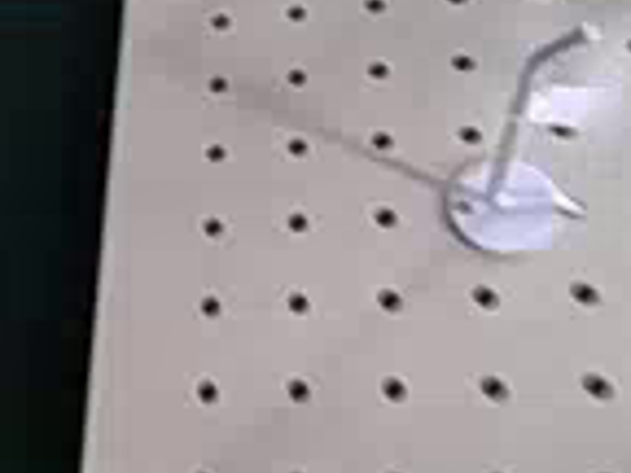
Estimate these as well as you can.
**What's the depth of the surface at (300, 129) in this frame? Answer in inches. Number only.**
13.3

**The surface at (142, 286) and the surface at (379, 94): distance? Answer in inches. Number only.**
4.2

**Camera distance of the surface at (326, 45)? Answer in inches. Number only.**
13.8

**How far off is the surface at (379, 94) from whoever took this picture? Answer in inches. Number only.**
13.4

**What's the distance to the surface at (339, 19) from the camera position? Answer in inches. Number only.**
14.0

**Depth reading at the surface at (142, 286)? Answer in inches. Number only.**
12.5

